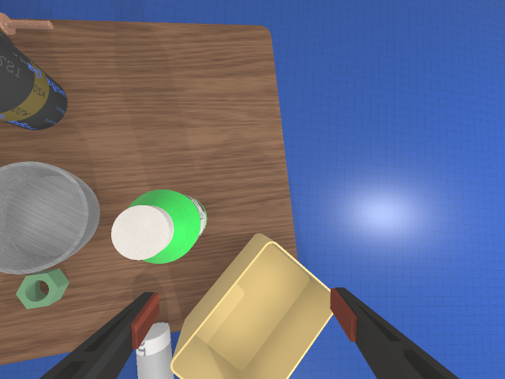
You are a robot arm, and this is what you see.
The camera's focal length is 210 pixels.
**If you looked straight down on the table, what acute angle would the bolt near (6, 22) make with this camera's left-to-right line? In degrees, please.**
6 degrees

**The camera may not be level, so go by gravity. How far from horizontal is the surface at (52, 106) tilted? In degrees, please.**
86 degrees

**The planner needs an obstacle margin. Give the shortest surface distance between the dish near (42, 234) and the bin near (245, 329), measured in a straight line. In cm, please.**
13.3 cm

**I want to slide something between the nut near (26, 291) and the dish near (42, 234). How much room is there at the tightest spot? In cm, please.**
0.7 cm

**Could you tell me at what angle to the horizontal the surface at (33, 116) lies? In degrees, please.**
87 degrees

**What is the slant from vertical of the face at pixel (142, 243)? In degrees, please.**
90 degrees

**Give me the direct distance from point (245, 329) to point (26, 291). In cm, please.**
23.0 cm

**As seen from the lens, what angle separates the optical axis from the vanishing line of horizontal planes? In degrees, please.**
80 degrees

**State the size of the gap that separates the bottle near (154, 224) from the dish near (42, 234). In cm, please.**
5.8 cm

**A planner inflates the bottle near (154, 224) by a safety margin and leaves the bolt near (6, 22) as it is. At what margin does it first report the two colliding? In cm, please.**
23.6 cm

